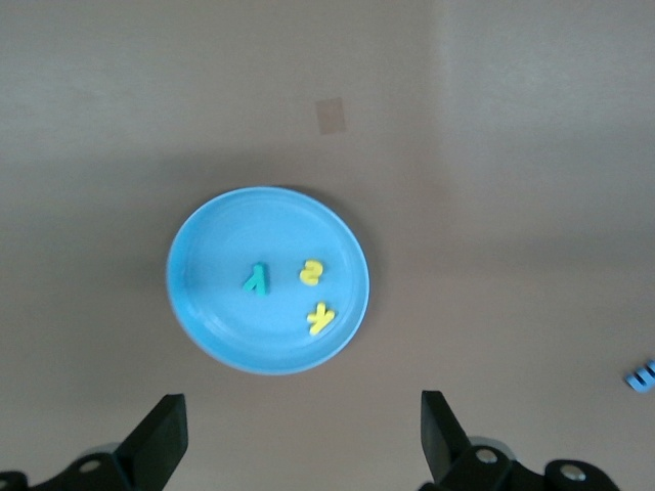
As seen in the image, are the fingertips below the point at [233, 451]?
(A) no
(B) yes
A
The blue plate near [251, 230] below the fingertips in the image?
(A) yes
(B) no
B
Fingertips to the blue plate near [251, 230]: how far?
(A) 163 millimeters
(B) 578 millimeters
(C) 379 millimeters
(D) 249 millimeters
D
